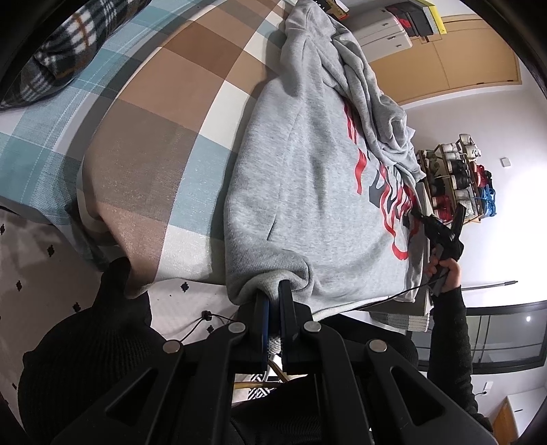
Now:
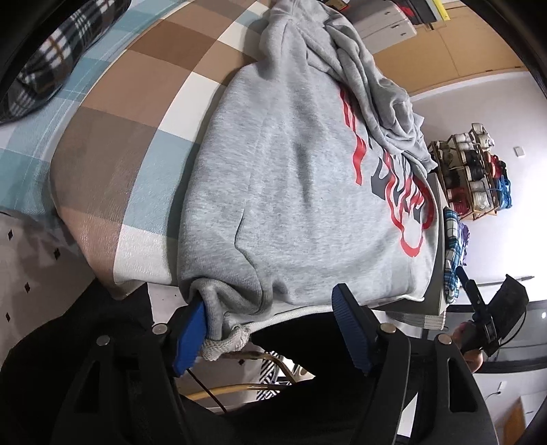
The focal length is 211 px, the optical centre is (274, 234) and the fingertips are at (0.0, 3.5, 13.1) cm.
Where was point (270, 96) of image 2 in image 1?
[295, 112]
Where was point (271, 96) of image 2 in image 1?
[296, 112]
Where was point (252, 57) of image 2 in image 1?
[273, 70]
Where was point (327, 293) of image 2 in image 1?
[341, 286]
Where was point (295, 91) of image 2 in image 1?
[312, 108]
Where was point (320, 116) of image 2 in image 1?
[332, 132]
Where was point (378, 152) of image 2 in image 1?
[375, 163]
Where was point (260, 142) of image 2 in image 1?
[286, 154]
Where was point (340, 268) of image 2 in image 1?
[346, 267]
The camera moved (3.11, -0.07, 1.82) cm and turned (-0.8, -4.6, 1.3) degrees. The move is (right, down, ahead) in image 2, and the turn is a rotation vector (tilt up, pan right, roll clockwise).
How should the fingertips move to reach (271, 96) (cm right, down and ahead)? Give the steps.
In image 1: (296, 112)
Lens distortion: large, but it mostly cancels out here
Without the rotation = (296, 112) rotated by (0.8, 4.6, -1.3) degrees = (311, 106)
Parallax in x = 311 - 271 = 40 px
Pixels from centre = 311 - 274 = 37 px
Depth = (focal length * move right - pixels from centre * move ahead) / parallax = (211 * 3.11 - 37 * 1.82) / 40 = (656.21 - 67.34) / 40 = 588.87 / 40 = 14.7 cm
Right of the camera ≈ -0.2 cm
Down from the camera ≈ -11.3 cm
From the fingertips = (right, down, depth) - fingertips = (-0.2, -11.3, 14.7) - (0.0, 3.5, 13.1) = (-0.2, -14.8, 1.6) cm
Between the fingers? no
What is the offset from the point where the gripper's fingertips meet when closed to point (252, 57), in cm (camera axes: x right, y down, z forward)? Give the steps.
In image 1: (273, 70)
Lens distortion: too large to triangulate
Estimated depth ≈ 15.5 cm
Right of the camera ≈ -2.1 cm
Down from the camera ≈ -17.6 cm
From the fingertips = (right, down, depth) - fingertips = (-2.1, -17.6, 15.5) - (0.0, 3.5, 13.1) = (-2.1, -21.1, 2.4) cm
Between the fingers? no
